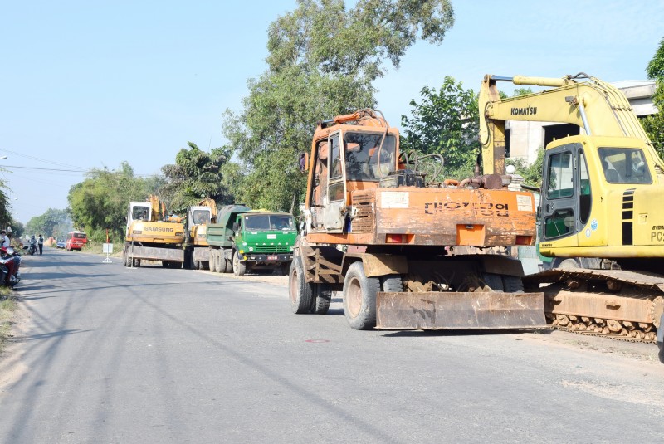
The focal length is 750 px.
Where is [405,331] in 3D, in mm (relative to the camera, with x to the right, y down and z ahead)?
(1184, 1766, 12117)

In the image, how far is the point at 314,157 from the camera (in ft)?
46.7

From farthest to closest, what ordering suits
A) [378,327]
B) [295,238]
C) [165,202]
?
[165,202], [295,238], [378,327]

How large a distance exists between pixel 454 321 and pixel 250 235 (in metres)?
20.3

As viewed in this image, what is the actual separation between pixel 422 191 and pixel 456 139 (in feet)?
77.6

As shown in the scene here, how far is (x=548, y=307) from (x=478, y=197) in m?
2.43

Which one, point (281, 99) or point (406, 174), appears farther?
point (281, 99)

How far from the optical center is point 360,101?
1374 inches

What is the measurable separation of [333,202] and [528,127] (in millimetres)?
29646

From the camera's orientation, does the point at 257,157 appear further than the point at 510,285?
Yes

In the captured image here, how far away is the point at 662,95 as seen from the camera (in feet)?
68.8

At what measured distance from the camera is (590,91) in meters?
12.4

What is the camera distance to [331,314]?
594 inches

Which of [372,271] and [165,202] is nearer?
[372,271]

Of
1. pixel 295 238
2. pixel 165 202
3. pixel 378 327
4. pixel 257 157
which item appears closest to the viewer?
pixel 378 327

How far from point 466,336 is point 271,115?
2529 centimetres

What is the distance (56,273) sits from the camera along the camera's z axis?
106 feet

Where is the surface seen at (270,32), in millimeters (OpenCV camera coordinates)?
(-3724, -11398, 45281)

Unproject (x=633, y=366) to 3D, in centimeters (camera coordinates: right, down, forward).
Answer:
(353, 169, 880)

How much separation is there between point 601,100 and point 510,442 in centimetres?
827

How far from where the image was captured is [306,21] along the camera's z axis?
44.3 meters

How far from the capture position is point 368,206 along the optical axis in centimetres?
1113

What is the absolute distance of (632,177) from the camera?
11.1 m
